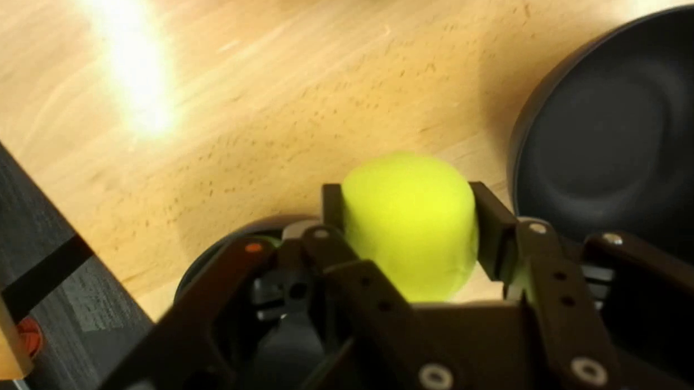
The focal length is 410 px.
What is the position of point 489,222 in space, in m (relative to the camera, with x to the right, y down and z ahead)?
(0.048, 0.009, 0.140)

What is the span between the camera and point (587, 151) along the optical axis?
0.975 feet

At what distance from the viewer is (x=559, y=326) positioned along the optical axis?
0.079 metres

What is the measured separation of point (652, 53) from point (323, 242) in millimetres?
275

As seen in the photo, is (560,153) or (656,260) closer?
(656,260)

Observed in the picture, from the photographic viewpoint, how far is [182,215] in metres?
0.327

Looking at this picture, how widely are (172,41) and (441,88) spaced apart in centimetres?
18.6

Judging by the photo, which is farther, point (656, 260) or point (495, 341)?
point (656, 260)

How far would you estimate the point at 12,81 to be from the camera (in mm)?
292

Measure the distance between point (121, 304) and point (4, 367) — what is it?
89.3 centimetres

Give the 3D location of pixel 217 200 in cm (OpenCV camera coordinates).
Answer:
(-10.2, 0.5, 32.2)

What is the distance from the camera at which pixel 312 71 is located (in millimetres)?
283

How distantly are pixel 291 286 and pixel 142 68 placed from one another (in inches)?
9.51

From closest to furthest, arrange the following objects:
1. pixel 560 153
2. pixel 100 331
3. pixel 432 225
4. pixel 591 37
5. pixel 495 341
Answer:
pixel 495 341, pixel 432 225, pixel 591 37, pixel 560 153, pixel 100 331

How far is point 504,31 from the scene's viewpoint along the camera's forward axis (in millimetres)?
270

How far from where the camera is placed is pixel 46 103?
29.7cm

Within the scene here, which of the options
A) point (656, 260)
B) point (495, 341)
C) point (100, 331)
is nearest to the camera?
point (495, 341)

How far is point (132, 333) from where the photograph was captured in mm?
1480

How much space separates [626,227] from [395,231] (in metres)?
0.249

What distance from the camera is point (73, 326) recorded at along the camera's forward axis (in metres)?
1.473

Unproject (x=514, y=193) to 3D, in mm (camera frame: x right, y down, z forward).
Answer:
(100, -1, 245)

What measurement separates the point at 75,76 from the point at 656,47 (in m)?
0.389
